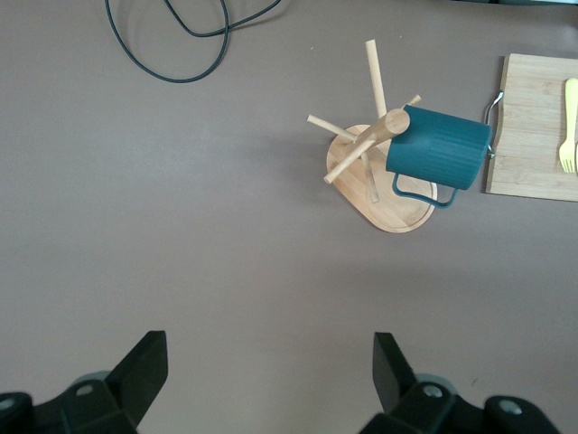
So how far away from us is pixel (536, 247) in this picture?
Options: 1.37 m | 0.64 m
0.64 m
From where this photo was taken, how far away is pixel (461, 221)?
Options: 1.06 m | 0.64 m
0.64 m
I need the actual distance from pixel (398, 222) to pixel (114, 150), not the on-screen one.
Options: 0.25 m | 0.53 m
0.53 m
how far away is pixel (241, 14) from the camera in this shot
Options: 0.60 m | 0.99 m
0.60 m
